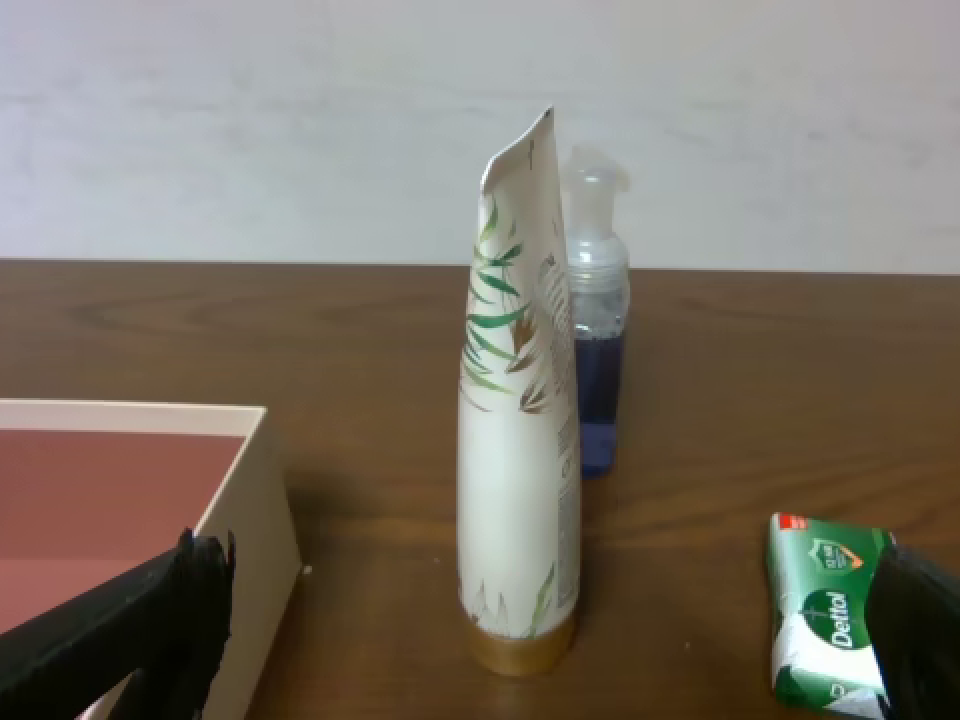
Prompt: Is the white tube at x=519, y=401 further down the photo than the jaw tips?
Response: No

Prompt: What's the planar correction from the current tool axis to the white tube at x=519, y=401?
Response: Left by 0.9 cm, then down by 2.4 cm

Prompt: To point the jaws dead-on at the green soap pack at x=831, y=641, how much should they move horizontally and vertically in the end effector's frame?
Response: Right by 11.0 cm, then down by 13.3 cm

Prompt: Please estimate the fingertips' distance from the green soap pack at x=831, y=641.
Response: Approx. 20.5 cm

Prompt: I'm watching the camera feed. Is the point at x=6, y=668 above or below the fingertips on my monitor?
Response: Below

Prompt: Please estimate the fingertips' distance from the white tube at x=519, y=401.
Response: Approx. 10.7 cm

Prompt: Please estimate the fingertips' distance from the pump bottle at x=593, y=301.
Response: Approx. 23.4 cm

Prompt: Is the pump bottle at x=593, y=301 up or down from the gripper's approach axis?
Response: Down

